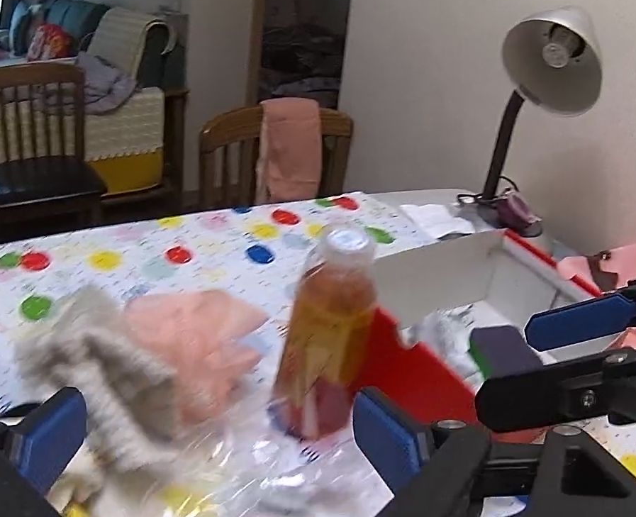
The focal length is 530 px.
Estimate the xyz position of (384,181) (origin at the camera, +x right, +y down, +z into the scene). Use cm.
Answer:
(17.2, -19.5, 134.2)

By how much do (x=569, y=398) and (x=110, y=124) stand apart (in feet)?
6.53

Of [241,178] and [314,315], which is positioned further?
[241,178]

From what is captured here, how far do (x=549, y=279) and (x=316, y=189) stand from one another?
85.1 cm

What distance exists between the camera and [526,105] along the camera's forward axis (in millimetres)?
964

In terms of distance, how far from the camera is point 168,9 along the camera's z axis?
84.00 inches

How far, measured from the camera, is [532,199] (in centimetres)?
100.6

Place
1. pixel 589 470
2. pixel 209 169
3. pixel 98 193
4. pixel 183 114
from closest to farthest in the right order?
pixel 589 470 → pixel 209 169 → pixel 98 193 → pixel 183 114

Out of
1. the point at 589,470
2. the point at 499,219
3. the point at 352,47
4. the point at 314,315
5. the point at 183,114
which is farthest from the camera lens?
the point at 183,114

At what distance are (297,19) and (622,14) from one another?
4033 millimetres

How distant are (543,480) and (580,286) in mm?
560

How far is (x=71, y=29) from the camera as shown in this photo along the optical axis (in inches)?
108.09

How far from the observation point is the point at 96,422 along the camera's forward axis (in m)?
0.34

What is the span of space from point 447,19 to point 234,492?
1.03 metres

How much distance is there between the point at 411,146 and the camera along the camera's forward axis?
49.01 inches

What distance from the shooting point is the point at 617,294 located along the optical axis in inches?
9.02

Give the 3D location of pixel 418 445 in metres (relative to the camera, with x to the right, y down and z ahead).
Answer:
(0.022, 0.039, 0.106)

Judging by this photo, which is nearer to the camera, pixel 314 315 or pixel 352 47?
pixel 314 315

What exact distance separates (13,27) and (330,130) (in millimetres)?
3471

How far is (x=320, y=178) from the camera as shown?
1.38 m

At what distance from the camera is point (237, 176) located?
4.433ft

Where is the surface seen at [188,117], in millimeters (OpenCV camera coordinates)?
(-546, -617, 2206)
